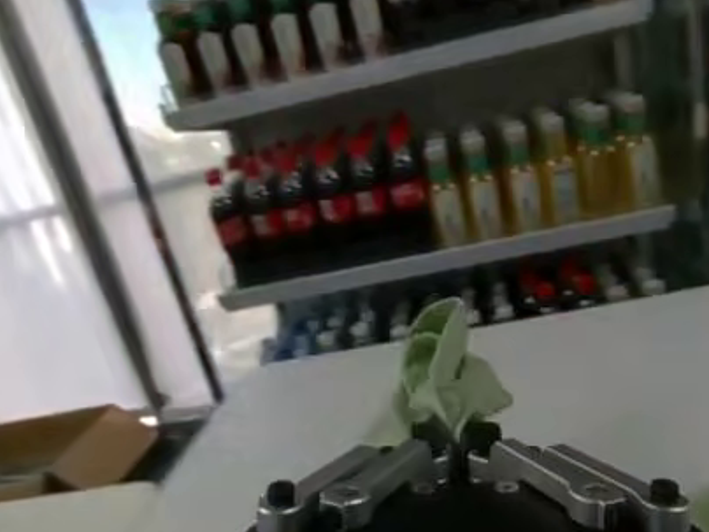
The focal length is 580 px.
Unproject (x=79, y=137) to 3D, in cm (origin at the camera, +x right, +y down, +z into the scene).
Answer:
(-85.9, -40.2, 194.3)

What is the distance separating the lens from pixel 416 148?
1.122 m

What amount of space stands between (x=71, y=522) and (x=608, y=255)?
3.723 ft

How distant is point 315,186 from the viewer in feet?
3.710

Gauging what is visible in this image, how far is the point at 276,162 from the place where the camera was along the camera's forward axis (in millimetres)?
1186

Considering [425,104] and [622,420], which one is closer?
[622,420]

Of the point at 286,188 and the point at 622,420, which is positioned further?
the point at 286,188

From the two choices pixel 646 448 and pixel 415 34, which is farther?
pixel 415 34

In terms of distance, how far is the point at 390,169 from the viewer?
1.095 m

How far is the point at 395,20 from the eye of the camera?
1.046 meters

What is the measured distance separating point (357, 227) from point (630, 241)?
0.610 meters

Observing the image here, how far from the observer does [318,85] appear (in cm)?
107.1

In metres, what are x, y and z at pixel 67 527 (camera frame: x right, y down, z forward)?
(-0.210, 0.193, 0.442)

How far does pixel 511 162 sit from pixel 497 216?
0.337ft

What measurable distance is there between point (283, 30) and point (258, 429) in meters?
0.804

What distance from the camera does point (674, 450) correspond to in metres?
0.339

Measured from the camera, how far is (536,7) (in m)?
1.005
